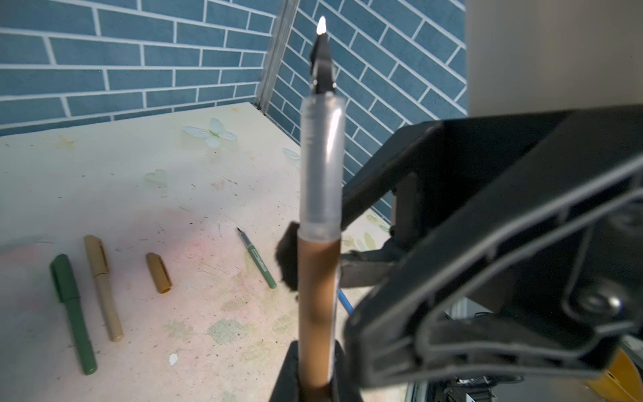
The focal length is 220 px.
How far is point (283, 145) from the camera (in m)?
0.649
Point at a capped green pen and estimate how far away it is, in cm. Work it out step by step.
Location: (73, 313)
Edge pixels: (57, 255), (92, 373)
Apparent span = √((92 - 57)² + (373 - 255)²) = 123 px
Physical span ≈ 14.1 cm
Distance = focal length · physical span / apparent span = 220 · 14.1 / 123 = 25.2 cm
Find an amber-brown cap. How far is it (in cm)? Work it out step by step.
Location: (159, 273)
Edge pixels: (151, 252), (166, 292)
Apparent span = √((166 - 151)² + (292 - 252)²) = 43 px
Physical span ≈ 6.0 cm
Distance = focal length · physical span / apparent span = 220 · 6.0 / 43 = 30.7 cm
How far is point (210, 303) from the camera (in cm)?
32.5
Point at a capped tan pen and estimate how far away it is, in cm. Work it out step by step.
Location: (102, 285)
Edge pixels: (91, 235), (117, 341)
Apparent span = √((117 - 91)² + (341 - 235)²) = 109 px
Physical span ≈ 14.0 cm
Distance = focal length · physical span / apparent span = 220 · 14.0 / 109 = 28.3 cm
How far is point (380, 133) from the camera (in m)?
0.624
